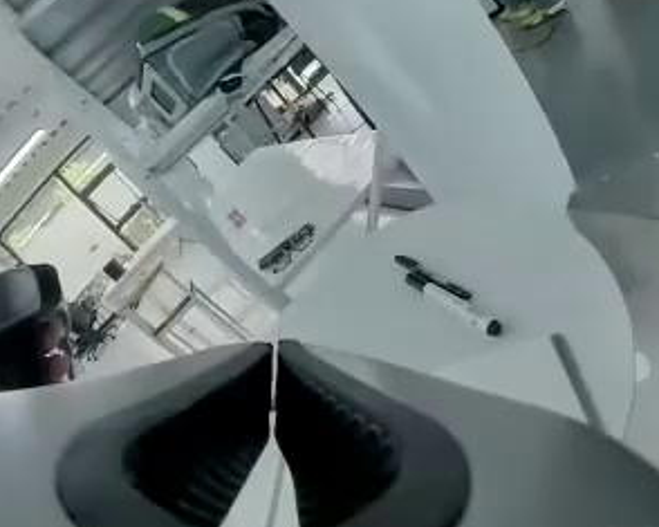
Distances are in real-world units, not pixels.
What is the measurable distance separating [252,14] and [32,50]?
49.9 centimetres

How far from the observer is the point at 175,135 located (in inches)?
24.18

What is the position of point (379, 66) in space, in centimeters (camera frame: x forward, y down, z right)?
(52.8, -34.0, 9.8)

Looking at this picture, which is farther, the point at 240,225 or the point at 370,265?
the point at 240,225

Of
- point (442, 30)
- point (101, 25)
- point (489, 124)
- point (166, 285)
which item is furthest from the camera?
point (166, 285)

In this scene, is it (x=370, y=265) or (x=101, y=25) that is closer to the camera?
(x=370, y=265)

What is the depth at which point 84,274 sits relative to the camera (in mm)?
4207

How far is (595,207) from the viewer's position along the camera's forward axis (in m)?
0.693

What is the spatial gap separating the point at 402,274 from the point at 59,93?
70.0 cm

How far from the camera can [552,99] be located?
3.379 feet

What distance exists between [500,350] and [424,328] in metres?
0.093

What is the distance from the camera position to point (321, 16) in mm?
502

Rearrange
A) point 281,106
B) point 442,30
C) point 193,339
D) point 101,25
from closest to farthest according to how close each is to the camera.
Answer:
point 442,30 → point 101,25 → point 193,339 → point 281,106

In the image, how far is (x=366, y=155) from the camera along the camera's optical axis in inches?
38.25

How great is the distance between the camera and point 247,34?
0.638 m

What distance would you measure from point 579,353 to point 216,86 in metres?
0.732

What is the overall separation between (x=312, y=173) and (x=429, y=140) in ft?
2.067

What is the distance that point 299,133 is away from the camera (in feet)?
11.446

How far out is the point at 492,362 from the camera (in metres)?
0.302

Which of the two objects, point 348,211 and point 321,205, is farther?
point 321,205

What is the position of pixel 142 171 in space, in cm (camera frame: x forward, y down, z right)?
(58.2, -16.8, -36.6)

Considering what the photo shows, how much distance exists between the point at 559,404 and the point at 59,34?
3.666ft

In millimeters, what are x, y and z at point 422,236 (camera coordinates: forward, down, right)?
(485, -36, 133)
